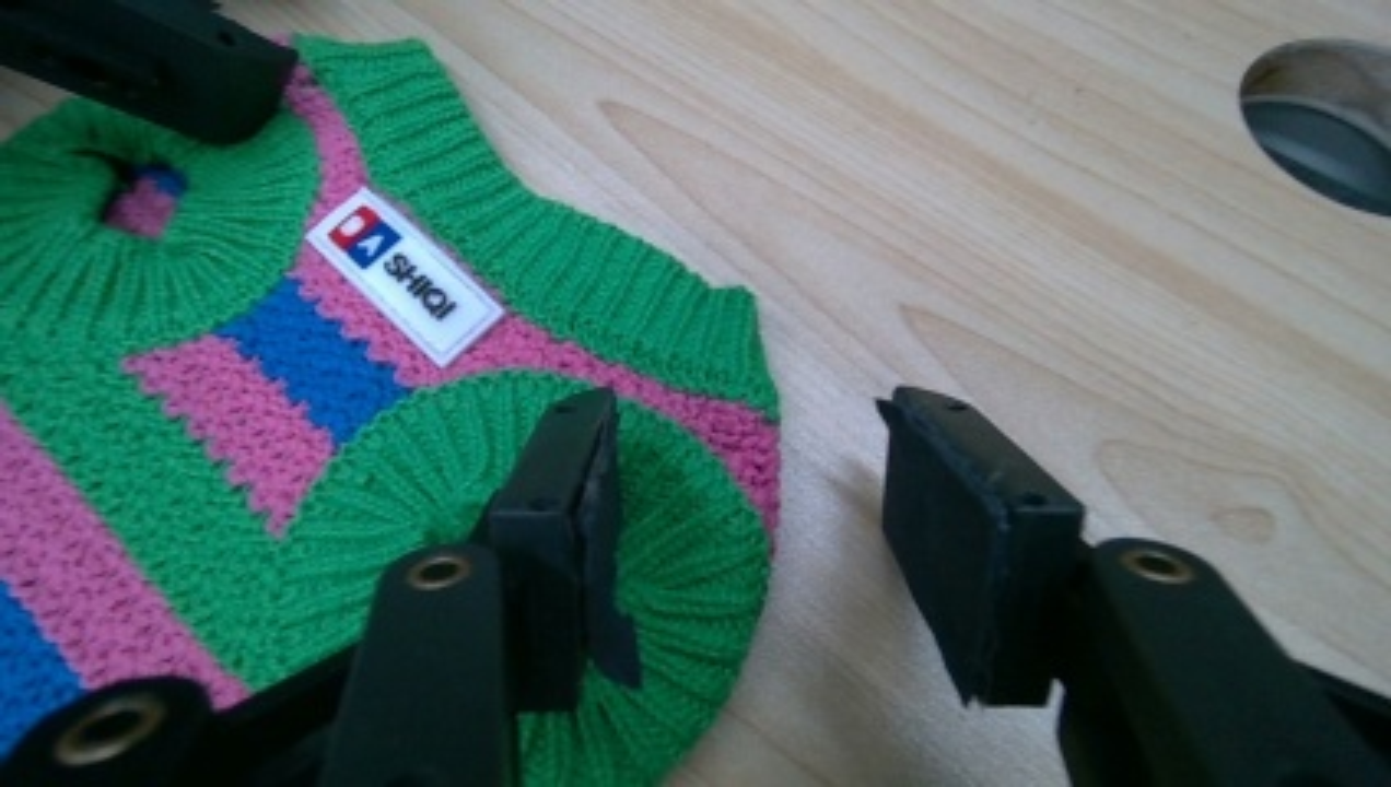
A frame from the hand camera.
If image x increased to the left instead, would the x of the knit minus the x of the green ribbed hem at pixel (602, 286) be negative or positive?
positive
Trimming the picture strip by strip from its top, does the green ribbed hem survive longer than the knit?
no
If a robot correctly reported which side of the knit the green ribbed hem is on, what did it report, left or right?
right
